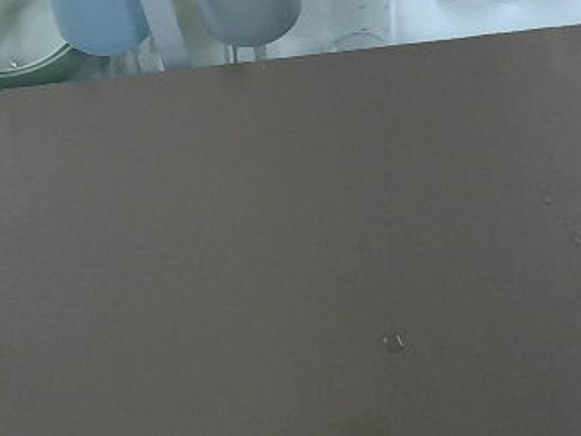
In the depth comparison of the spot at pixel (22, 6) and the spot at pixel (87, 330), the closer one is the spot at pixel (87, 330).
The camera is separated from the spot at pixel (471, 277) by 19.3 inches.
Of the two, the spot at pixel (136, 406) and the spot at pixel (40, 170), the one nearest the camera is the spot at pixel (136, 406).
The distance from the camera to the spot at pixel (375, 337) is 18.8 inches.
The spot at pixel (136, 406) and the spot at pixel (87, 330) are 2.2 inches apart.
The distance between the lens and the spot at pixel (415, 257) is 19.6 inches.
Straight-line distance, the spot at pixel (22, 6) to the spot at pixel (415, 257): 16.8 inches.
